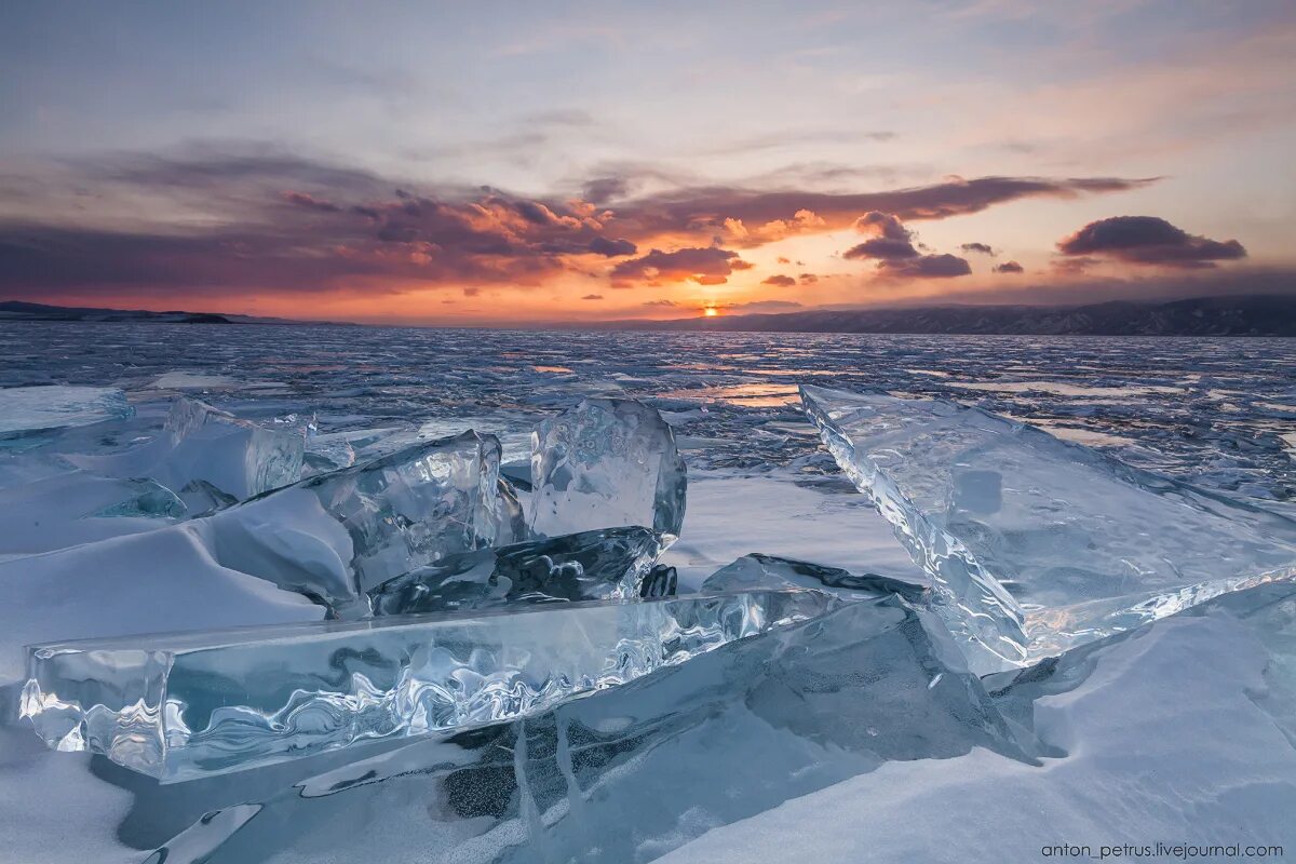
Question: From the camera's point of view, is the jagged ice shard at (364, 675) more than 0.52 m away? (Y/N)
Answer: Y

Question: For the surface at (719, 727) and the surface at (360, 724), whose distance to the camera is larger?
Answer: the surface at (719, 727)

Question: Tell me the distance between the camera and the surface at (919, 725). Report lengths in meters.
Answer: 1.44 m

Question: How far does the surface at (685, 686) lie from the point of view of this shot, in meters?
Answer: 1.52 m

